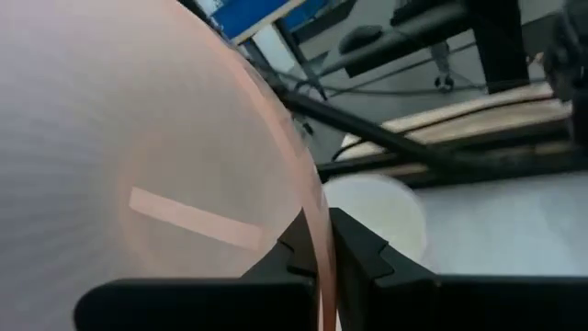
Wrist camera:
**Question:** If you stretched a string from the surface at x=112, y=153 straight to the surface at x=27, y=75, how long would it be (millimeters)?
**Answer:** 45 millimeters.

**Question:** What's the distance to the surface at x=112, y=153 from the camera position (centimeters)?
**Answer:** 14.9 centimeters.

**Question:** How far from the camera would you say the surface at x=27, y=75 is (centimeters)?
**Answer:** 12.6 centimeters.

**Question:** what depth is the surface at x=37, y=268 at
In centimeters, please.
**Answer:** 13.9 centimeters.

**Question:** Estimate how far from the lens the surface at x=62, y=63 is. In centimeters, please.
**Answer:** 12.5 centimeters.

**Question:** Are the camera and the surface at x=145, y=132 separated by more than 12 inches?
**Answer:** No.

